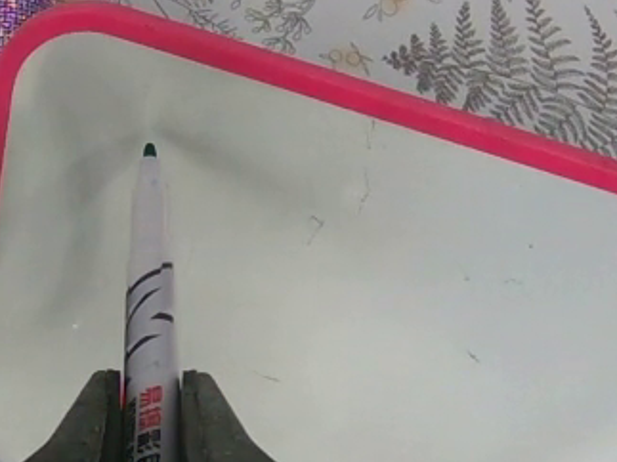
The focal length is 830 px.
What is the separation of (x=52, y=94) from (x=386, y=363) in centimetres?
11.1

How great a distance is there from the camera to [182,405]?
0.405ft

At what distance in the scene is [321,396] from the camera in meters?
0.231

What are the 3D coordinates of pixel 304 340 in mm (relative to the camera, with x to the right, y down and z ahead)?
(-2, 29, 222)

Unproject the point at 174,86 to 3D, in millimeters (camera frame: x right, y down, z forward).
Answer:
(-31, -33, 188)

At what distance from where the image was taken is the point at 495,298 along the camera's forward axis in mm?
214

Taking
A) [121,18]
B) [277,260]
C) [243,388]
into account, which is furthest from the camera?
[243,388]

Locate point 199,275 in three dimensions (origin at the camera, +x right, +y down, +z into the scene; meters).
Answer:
(-0.029, 0.012, 0.213)

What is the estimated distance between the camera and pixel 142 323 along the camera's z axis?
0.139 m

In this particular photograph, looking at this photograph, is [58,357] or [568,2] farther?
[568,2]

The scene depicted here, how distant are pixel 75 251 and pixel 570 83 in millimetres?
314

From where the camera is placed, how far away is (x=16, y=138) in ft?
0.640

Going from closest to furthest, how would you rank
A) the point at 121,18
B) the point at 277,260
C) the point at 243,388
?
the point at 121,18 < the point at 277,260 < the point at 243,388

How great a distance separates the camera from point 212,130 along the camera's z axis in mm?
193

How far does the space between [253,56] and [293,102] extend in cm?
1.4

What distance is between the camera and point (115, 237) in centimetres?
20.9

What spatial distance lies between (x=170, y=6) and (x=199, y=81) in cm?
23.6

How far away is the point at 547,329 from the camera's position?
21.8 cm

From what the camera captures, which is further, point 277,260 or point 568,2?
point 568,2

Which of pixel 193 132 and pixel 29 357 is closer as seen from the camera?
pixel 193 132

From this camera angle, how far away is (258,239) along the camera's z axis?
20.8cm

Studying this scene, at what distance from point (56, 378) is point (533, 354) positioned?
0.133m

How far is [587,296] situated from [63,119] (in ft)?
0.435
